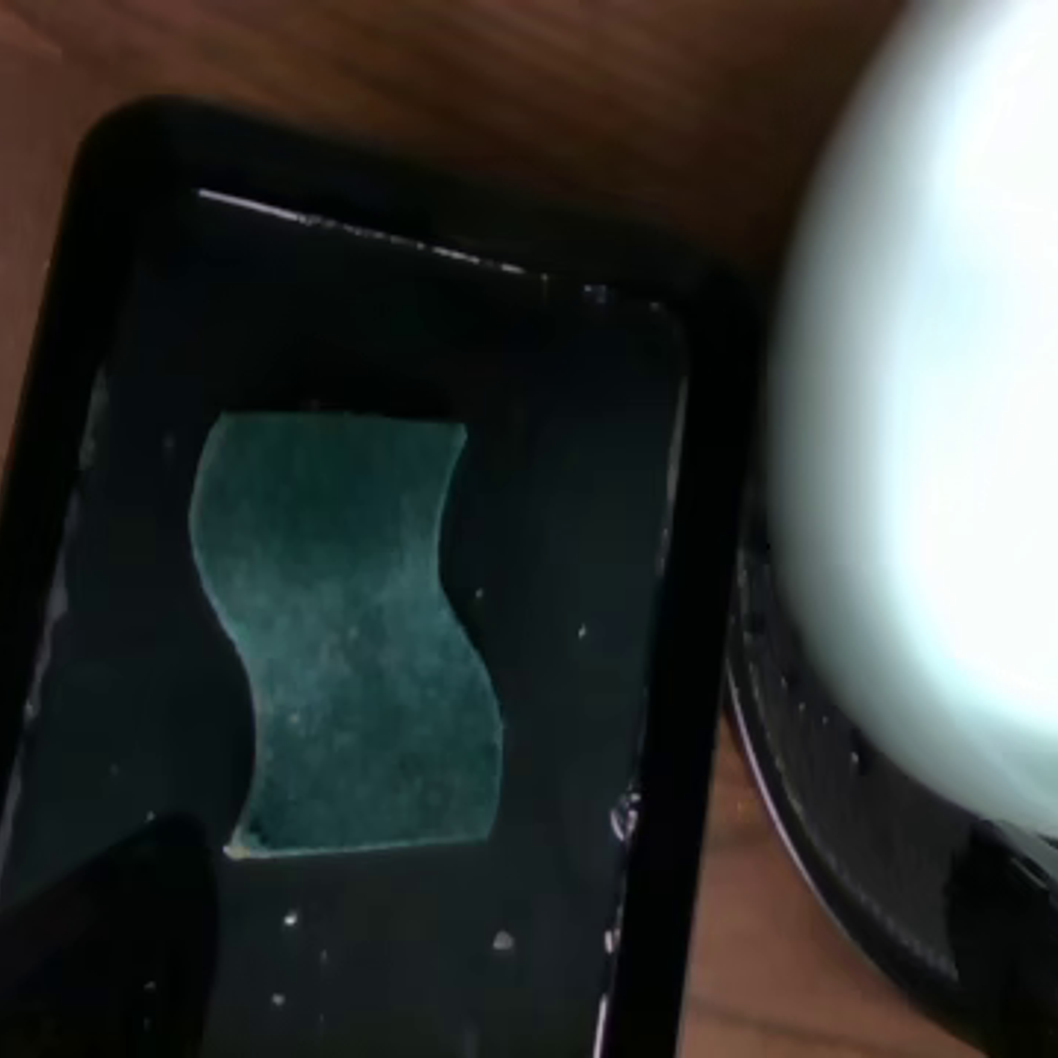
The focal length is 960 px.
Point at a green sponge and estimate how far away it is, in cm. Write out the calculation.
Pixel: (345, 636)
Opposite edges: (319, 412), (373, 847)
Size in the image = sqrt((373 - 319)^2 + (847 - 412)^2) = 438 px
Real size: about 12.4 cm
Depth = focal length * real size / size in the image = 960 * 12.4 / 438 = 27.2 cm
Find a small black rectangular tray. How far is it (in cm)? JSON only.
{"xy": [24, 559], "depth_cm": 24.6}
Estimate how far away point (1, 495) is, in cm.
24.4
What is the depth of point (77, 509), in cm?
25.3
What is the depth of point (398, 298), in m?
0.285
